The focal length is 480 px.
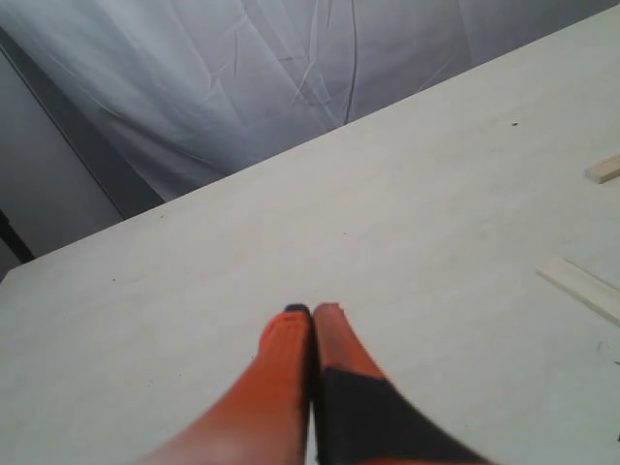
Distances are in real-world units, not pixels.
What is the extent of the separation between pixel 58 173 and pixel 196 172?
1.166ft

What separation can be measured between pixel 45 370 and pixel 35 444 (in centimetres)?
9.3

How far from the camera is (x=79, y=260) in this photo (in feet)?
2.125

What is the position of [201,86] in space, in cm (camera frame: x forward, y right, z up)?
(79.7, -17.9, 20.7)

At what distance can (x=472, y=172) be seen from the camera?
0.470m

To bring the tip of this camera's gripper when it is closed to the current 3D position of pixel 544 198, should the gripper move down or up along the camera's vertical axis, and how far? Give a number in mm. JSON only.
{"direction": "up", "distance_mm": 43}

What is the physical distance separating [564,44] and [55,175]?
1008 millimetres

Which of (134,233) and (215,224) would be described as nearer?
(215,224)

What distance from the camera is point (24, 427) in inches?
16.22

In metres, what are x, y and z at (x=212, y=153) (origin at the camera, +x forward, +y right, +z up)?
(0.892, -0.179, 0.107)

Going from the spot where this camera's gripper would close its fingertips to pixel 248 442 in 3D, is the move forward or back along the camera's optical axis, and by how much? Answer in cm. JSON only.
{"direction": "back", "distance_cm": 5.7}

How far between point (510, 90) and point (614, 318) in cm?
36.9

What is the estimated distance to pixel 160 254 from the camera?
0.577 meters

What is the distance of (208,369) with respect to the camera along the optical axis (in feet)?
1.263

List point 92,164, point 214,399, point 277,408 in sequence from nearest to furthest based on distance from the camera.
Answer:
point 277,408
point 214,399
point 92,164

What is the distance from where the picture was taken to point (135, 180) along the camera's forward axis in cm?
104.4

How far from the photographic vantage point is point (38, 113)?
3.310 feet

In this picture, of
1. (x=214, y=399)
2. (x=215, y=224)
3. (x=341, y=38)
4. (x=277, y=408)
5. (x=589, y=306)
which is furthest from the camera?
(x=341, y=38)

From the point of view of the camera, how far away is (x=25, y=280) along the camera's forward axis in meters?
0.661

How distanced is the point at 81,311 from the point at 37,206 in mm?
646

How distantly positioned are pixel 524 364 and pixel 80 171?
3.461 ft

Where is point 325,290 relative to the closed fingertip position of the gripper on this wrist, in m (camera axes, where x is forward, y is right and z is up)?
(0.288, 0.013, -0.036)

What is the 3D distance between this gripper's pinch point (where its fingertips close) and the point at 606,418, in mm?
210

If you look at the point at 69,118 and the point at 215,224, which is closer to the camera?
the point at 215,224

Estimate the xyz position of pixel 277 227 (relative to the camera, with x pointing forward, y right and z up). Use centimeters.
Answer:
(52.6, -3.4, -1.8)

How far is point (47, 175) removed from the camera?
1.059 m

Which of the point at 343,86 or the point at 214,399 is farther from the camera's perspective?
the point at 343,86
